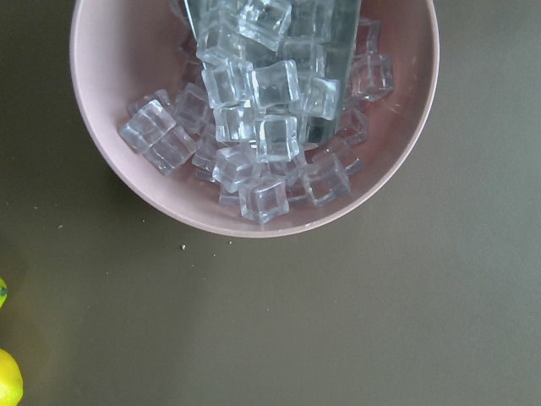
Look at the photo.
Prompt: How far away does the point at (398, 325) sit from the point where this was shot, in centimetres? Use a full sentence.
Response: The camera sees the point at (398, 325) at a depth of 32 cm.

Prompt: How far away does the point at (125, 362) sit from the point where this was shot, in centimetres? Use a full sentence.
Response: The camera sees the point at (125, 362) at a depth of 32 cm.

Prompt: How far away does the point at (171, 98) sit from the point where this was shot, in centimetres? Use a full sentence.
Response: The camera sees the point at (171, 98) at a depth of 29 cm.

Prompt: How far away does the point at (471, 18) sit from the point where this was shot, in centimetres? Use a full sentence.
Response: The camera sees the point at (471, 18) at a depth of 31 cm.

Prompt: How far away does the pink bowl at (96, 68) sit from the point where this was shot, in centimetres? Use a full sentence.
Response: The camera sees the pink bowl at (96, 68) at a depth of 23 cm.

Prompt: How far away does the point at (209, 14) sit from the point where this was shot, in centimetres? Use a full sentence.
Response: The camera sees the point at (209, 14) at a depth of 22 cm.

